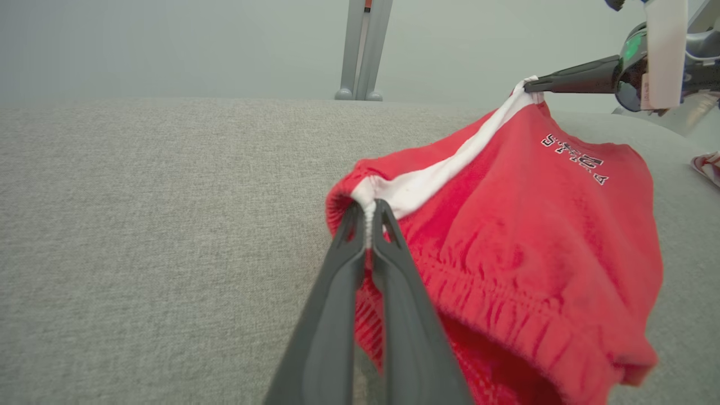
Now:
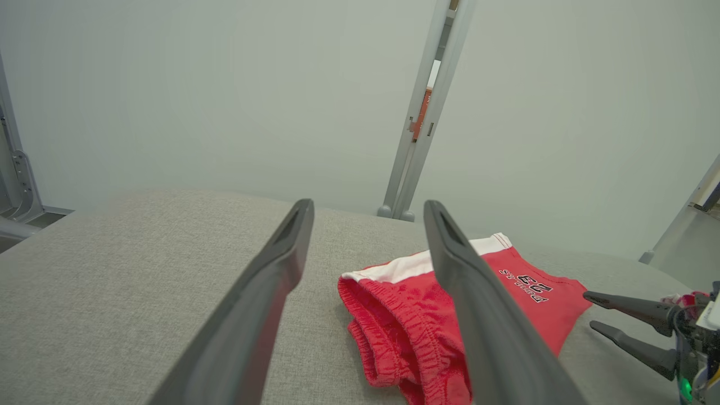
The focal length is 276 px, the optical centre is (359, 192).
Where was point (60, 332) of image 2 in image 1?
out of view
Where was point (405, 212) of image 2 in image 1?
[370, 94]
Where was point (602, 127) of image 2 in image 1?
out of view
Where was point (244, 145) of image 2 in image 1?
[112, 24]
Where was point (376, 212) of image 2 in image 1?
[333, 97]
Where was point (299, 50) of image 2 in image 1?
out of view
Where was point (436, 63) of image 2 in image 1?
out of view
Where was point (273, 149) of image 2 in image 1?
[161, 22]
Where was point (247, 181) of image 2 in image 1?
[141, 83]
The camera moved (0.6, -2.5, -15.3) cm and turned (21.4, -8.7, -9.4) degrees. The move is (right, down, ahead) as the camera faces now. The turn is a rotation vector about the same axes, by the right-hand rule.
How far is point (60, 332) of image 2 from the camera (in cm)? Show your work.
Match in image 1: out of view, so can't triangulate
Depth ≈ 20.0 cm
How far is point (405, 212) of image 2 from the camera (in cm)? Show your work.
Match in image 1: (370, 94)
Lens distortion: small
Without the rotation = (370, 94) rotated by (-21.4, 8.7, 9.4) degrees = (418, 206)
Parallax in x = 418 − 405 = 13 px
Pixels from centre = 418 − 359 = 59 px
Depth = (focal length × move right − pixels from centre × move ahead) ÷ parallax = (276 × 0.6 − 59 × (-15.3)) ÷ 13 = (165.6 − (-902.7)) ÷ 13 = 1068.3 ÷ 13 = 82.2 cm
